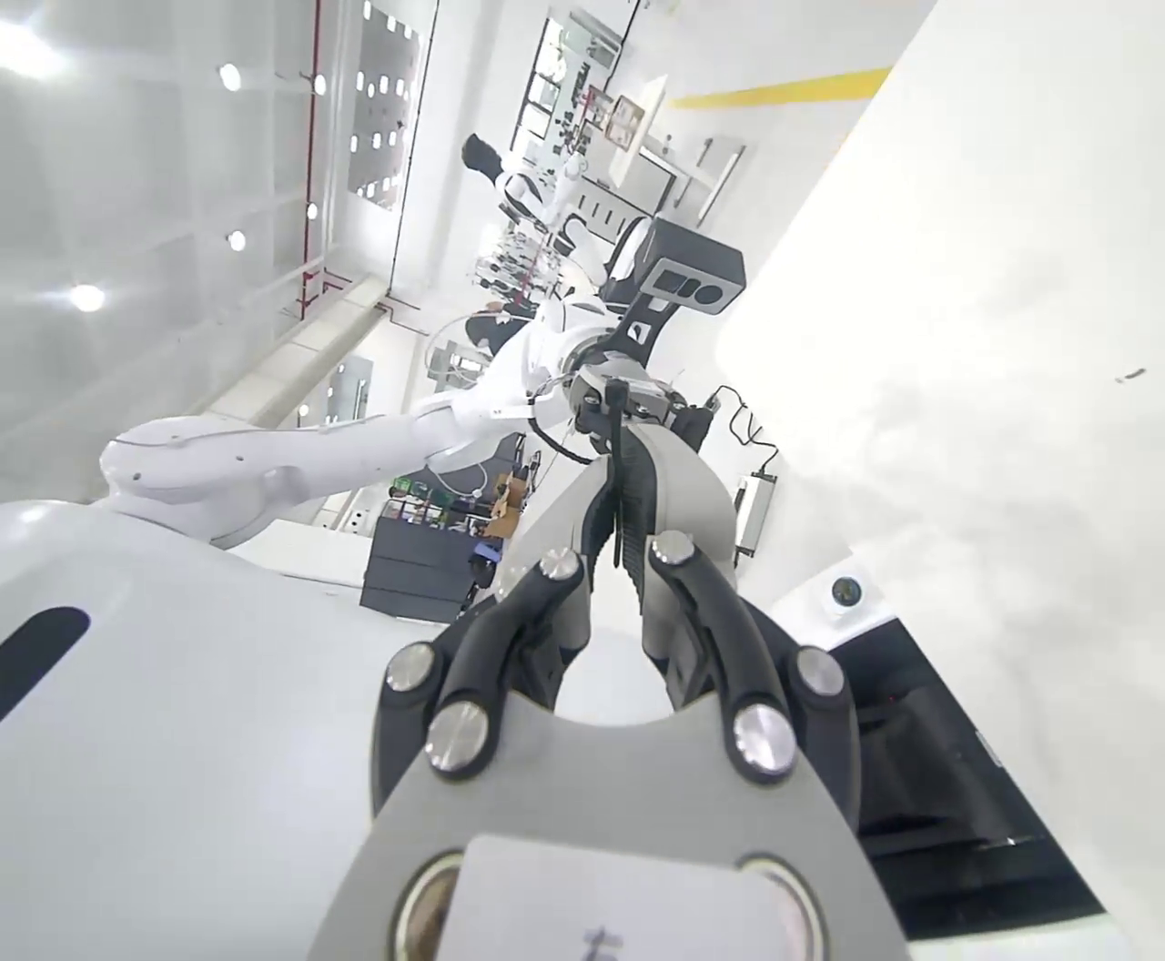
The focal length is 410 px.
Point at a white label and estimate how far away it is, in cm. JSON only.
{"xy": [523, 899], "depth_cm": 4.5}
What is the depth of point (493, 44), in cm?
543.4
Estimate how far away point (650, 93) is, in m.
2.454
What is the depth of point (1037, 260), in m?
0.312
